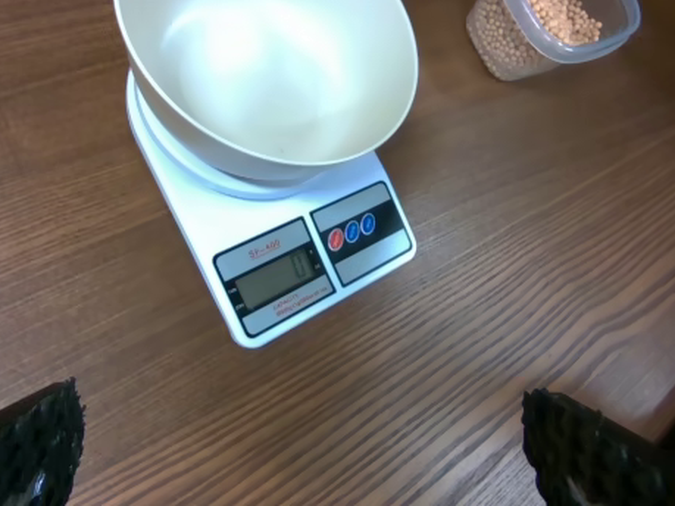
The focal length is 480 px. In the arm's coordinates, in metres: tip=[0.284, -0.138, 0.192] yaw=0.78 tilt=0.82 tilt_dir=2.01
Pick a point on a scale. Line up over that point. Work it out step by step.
Scale: at (294, 243)
Spot straight below the gripper: (190, 396)
Gap right in the image ≈ 0.056 m
Gap up in the image ≈ 0.095 m
Image right, in the arm's axes = (cos(yaw), sin(yaw)) = (cos(0.78), sin(0.78)) = (0.711, 0.703)
Image up, in the arm's axes = (-sin(yaw), cos(yaw)) = (-0.703, 0.711)
Move = gap right × image right + gap up × image up = 0.056 × (0.711, 0.703) + 0.095 × (-0.703, 0.711) = (-0.027, 0.107) m
Target = tip + move = (0.284, -0.138) + (-0.027, 0.107) = (0.257, -0.031) m
Distance to move = √((-0.027)² + 0.107²) = 0.110 m
Lined up to begin with (within 0.02 m)? 0.110 ≥ 0.02, so no
